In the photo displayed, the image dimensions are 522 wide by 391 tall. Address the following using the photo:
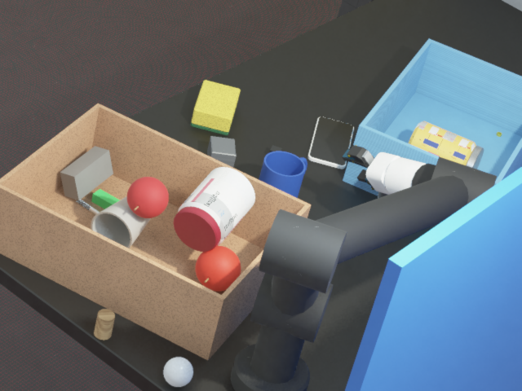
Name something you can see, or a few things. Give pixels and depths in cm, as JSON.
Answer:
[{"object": "block", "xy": [86, 173], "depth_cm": 256.5}, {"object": "cylinder", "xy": [104, 324], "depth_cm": 231.5}]

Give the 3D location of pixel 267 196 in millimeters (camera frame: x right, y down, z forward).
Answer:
(10, 2, 2532)

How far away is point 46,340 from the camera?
360.0cm

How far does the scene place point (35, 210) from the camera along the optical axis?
2.365m

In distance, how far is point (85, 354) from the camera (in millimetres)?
3588

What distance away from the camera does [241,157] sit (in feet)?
9.140

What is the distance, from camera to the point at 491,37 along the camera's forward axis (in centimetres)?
333.4

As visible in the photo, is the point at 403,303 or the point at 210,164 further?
the point at 210,164

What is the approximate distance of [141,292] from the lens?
2.344 m

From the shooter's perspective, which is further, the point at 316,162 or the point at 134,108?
the point at 134,108

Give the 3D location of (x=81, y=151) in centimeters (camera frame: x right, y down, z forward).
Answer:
(-29.7, -7.2, 261.7)

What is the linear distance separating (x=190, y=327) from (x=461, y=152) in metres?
0.717

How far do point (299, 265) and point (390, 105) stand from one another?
2.882ft

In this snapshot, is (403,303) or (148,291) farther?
(148,291)

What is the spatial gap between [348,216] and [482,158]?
839mm

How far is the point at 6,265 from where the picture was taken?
2.422 metres

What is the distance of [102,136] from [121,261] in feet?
1.184

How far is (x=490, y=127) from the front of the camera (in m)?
3.039
